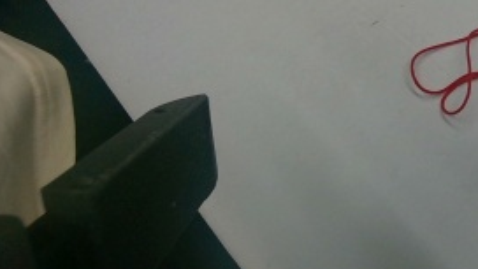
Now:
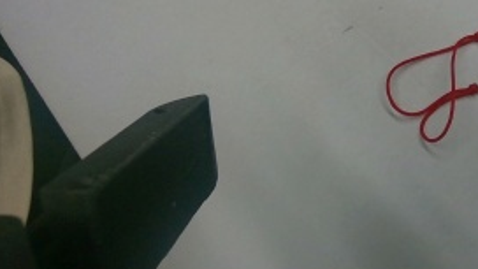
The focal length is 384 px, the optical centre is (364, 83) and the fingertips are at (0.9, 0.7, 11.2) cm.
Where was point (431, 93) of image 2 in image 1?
[449, 75]
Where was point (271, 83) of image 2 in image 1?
[307, 68]
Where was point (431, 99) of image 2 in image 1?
[450, 80]
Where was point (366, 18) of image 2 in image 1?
[390, 14]
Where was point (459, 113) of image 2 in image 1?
[474, 91]
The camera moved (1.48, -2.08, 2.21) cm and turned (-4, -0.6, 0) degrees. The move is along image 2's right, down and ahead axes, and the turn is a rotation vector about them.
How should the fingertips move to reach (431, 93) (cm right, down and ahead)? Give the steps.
Same point in image 1: (449, 75)
Lens distortion: small
Without the rotation = (449, 75) rotated by (4, 0.6, 0) degrees = (454, 48)
Disparity in y = 48 − 93 = -45 px
Pixels from centre = 48 − 83 = -35 px
Depth = (focal length × move down − pixels from centre × move ahead) ÷ disparity = (384 × (-2.08) − (-35) × 2.21) ÷ (-45) = (-798.72 − (-77.35)) ÷ (-45) = -721.37 ÷ (-45) = 16.0 cm
Right of the camera = (x − centre x) × depth ÷ focal length = (431 − 364) × 16.0 ÷ 384 = 2.8 cm
Down from the camera = (y − centre y) × depth ÷ focal length = (93 − 83) × 16.0 ÷ 384 = 0.4 cm
Offset = (right, down, depth) − fingertips = (2.8, 0.4, 16.0) − (0.9, 0.7, 11.2) = (1.9, -0.3, 4.8) cm
Is that point where the fingertips would close? no
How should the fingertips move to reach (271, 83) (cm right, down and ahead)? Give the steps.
Same point in image 1: (307, 68)
Lens distortion: small
Without the rotation = (307, 68) rotated by (4, 0.6, 0) degrees = (311, 41)
Disparity in y = 41 − 83 = -42 px
Pixels from centre = 41 − 83 = -42 px
Depth = (focal length × move down − pixels from centre × move ahead) ÷ disparity = (384 × (-2.08) − (-42) × 2.21) ÷ (-42) = (-798.72 − (-92.82)) ÷ (-42) = -705.9 ÷ (-42) = 16.8 cm
Right of the camera = (x − centre x) × depth ÷ focal length = (271 − 364) × 16.8 ÷ 384 = -4.1 cm
Down from the camera = (y − centre y) × depth ÷ focal length = (83 − 83) × 16.8 ÷ 384 = 0.0 cm
Offset = (right, down, depth) − fingertips = (-4.1, 0.0, 16.8) − (0.9, 0.7, 11.2) = (-5.0, -0.7, 5.6) cm
Is that point where the fingertips would close? no
